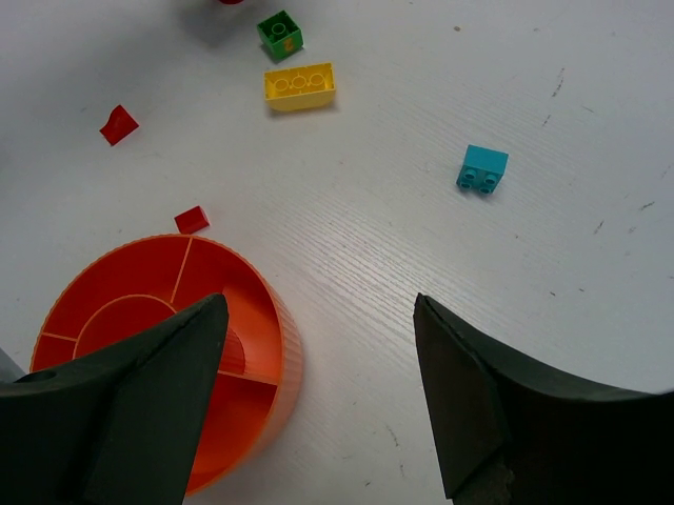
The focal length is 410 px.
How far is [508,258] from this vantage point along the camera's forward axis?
325 mm

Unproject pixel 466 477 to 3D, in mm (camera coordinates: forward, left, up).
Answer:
(91, -29, -49)

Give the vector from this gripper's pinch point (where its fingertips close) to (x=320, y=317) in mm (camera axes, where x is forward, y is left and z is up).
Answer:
(174, 7, -29)

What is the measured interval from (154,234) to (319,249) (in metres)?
0.15

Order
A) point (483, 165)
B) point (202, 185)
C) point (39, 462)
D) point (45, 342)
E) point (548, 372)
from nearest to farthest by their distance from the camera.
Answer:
point (39, 462) < point (548, 372) < point (45, 342) < point (483, 165) < point (202, 185)

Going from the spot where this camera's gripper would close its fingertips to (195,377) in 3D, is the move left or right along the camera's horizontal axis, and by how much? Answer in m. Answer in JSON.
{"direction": "left", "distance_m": 0.034}

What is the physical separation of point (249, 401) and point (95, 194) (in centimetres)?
24.8

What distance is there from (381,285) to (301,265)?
6.7 centimetres

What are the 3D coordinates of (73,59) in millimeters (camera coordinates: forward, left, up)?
(426, 276, 209)

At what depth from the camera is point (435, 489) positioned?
281 mm

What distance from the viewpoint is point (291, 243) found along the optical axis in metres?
0.34

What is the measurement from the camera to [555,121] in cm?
35.7

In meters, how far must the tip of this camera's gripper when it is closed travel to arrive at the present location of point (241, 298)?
0.16

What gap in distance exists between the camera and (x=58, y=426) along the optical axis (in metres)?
0.06

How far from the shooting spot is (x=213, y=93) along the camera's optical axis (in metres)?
0.40

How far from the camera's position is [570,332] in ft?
1.00

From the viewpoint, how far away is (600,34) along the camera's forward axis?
38.0 centimetres

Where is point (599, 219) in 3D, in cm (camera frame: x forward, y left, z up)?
(32.8, -21.0, 3.2)

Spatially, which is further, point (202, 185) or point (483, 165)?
point (202, 185)

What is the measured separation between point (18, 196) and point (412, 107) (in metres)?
0.38

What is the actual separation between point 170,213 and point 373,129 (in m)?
0.20

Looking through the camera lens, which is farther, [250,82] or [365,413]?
[250,82]

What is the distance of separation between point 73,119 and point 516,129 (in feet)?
1.38

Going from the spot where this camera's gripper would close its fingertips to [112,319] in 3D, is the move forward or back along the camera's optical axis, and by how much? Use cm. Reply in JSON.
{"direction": "forward", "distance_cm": 7.1}

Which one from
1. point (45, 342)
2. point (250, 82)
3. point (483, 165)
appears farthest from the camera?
point (250, 82)

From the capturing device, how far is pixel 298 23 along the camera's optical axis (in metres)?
0.41
